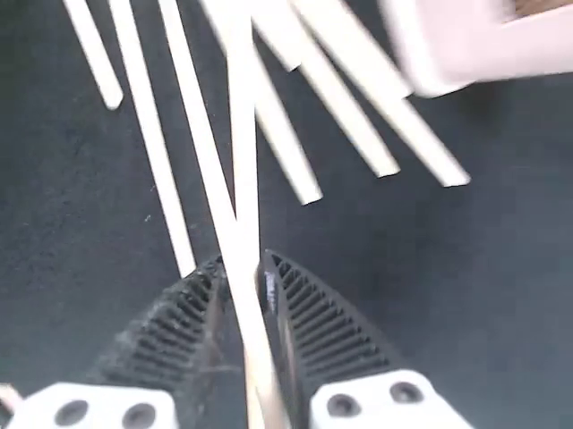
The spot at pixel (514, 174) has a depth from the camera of 22.5 cm.
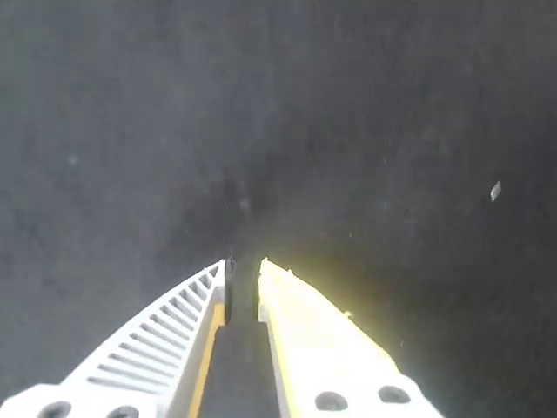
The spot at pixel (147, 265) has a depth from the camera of 14.3 cm.
